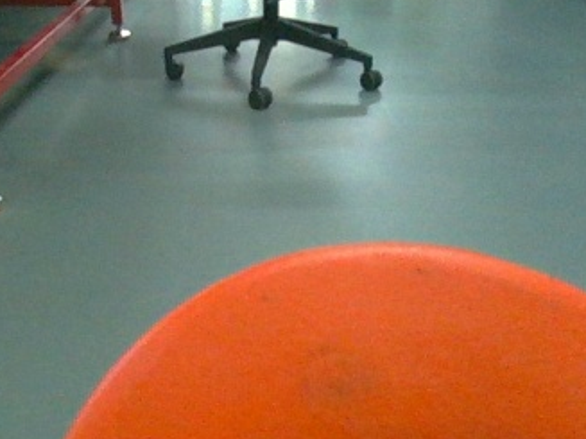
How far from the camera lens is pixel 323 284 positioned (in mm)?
94

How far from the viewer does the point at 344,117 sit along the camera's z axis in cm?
195.9

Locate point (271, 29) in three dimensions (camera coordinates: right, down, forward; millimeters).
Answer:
(-68, -558, 2165)

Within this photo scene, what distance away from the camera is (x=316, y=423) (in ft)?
0.255

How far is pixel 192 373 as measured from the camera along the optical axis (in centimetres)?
8.4

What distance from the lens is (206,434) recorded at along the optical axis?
78 mm

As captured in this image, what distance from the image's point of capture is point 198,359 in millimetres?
86

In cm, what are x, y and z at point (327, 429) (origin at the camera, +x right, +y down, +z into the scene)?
(0.4, 2.3, 7.7)

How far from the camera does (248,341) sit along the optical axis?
87mm

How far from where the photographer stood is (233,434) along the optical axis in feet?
0.255

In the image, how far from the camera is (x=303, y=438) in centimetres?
7.7

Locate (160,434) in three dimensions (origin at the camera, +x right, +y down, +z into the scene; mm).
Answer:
(-15, 24, 79)
